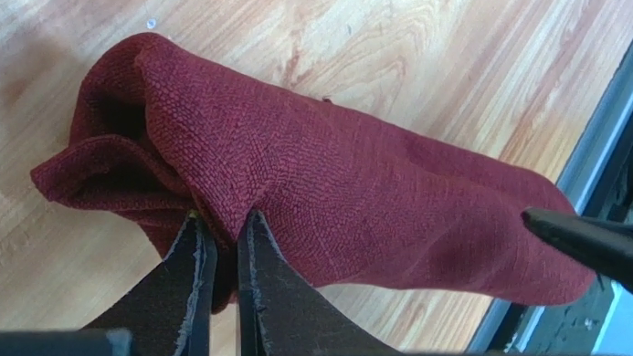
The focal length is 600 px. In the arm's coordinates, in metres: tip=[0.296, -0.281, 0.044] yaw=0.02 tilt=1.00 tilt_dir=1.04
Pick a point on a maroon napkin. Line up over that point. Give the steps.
Maroon napkin: pixel (351, 180)
Going straight down, the gripper lands at: (150, 206)
Error right in the picture ~ 0.034 m
Error up in the picture ~ 0.010 m
Picture right, in the arm's axes = (cos(yaw), sin(yaw)) = (cos(0.02), sin(0.02)) = (1.000, 0.020)
Picture up, in the arm's axes = (-sin(yaw), cos(yaw)) = (-0.020, 1.000)
Move = error right * picture right + error up * picture up = 0.034 * (1.000, 0.020) + 0.010 * (-0.020, 1.000) = (0.034, 0.011) m
Target = tip + move = (0.296, -0.281) + (0.034, 0.011) = (0.330, -0.270) m
Distance to move = sqrt(0.034**2 + 0.011**2) = 0.036 m
Already lined up (within 0.02 m)? 0.036 >= 0.02, so no
